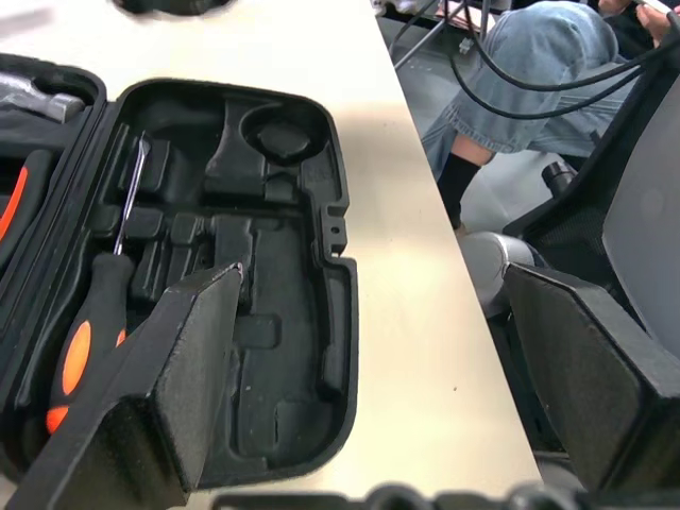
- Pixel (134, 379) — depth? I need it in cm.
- It's about 5.9 centimeters away.
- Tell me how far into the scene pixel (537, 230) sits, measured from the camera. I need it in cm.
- Close to 56.2 centimeters.
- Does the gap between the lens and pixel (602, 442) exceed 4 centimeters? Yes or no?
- yes
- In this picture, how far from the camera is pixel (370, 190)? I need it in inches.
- The camera is 11.5 inches from pixel (370, 190).
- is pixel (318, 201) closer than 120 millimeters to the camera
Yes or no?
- no
